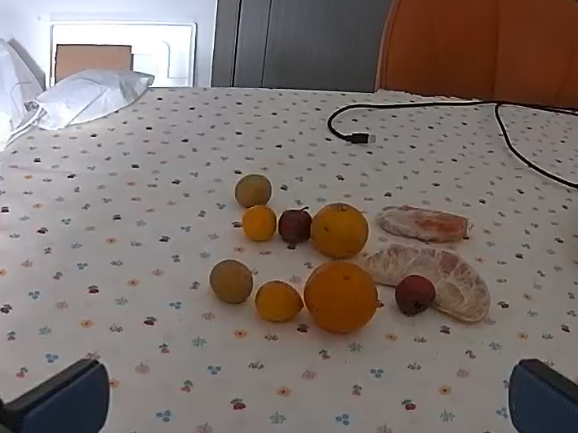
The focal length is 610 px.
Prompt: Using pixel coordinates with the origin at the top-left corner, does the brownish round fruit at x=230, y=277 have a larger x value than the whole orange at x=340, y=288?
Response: no

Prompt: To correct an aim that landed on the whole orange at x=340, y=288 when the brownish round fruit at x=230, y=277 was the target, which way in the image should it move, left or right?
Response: left

